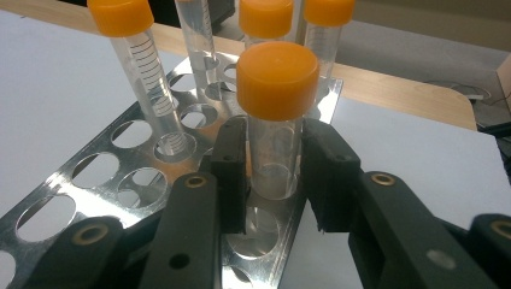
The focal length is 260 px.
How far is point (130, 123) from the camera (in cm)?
13.2
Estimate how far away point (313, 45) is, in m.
0.122
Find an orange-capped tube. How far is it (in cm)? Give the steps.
Pixel: (265, 15)
Edge pixels: (239, 24), (291, 24)
Size in the image = 291 − 239 = 52 px
True size ≈ 2.0 cm
Distance from the camera = focal length × true size / size in the image = 260 × 2.0 / 52 = 10.0 cm
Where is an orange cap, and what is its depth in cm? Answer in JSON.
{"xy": [123, 16], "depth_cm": 9.2}
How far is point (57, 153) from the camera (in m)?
0.209
